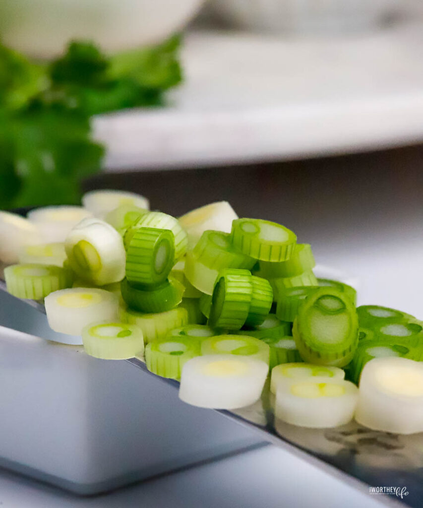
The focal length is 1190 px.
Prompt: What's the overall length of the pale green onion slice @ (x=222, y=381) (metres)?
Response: 0.012 m.

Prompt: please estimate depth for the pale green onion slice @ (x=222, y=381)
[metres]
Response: 0.165 m.

